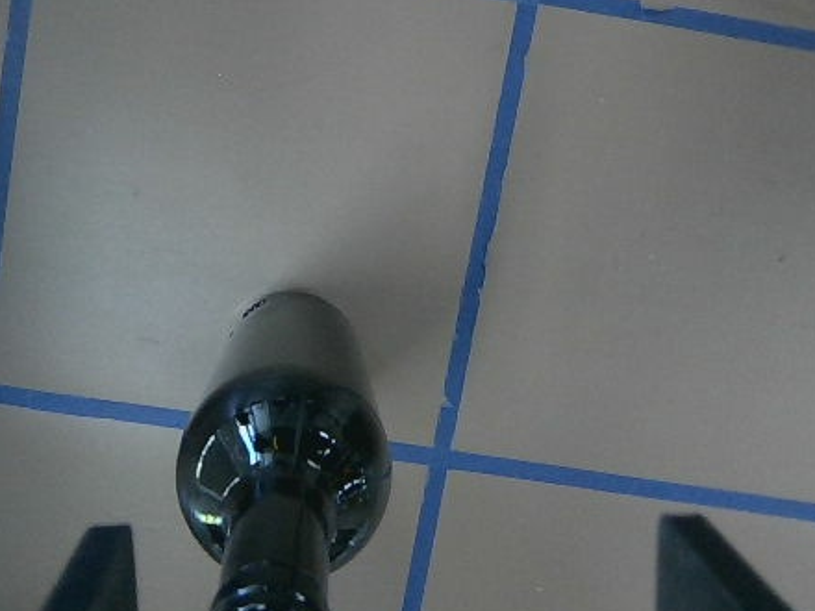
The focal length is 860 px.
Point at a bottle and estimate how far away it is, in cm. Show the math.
Pixel: (282, 454)
Opposite edges: (176, 478), (389, 478)
Size in the image = 389 - 176 = 213 px
Real size ≈ 7.0 cm
Distance from the camera = focal length · real size / size in the image = 860 · 7.0 / 213 = 28.3 cm
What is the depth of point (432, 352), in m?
0.438
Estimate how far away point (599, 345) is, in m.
0.439
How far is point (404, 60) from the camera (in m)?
0.420
